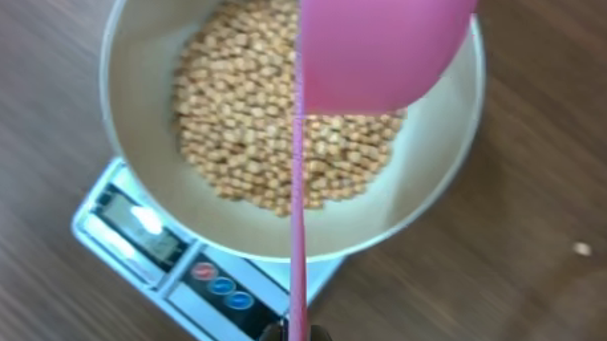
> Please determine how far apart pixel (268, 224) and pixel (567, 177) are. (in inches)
7.9 inches
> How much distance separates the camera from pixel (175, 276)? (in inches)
10.5 inches
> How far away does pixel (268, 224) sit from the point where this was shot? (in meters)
0.227 meters
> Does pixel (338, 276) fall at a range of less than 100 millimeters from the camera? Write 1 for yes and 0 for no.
0
